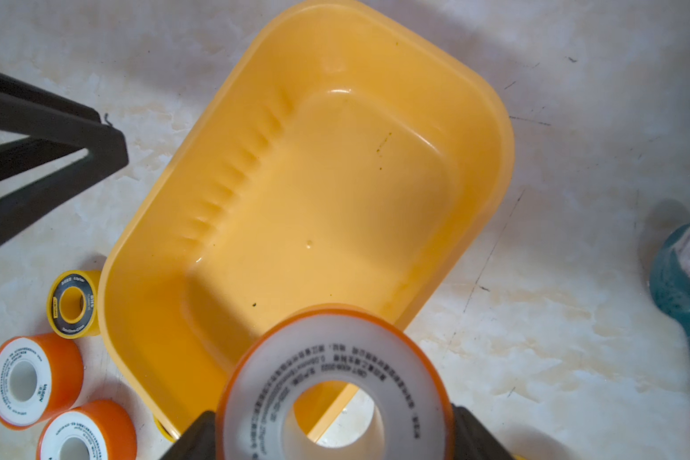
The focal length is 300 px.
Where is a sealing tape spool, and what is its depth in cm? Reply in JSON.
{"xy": [36, 366], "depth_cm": 24.9}
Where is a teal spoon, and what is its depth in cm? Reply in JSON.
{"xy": [683, 259], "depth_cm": 16.6}
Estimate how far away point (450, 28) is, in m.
0.222
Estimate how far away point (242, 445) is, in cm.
9.3
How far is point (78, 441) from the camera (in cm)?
23.7
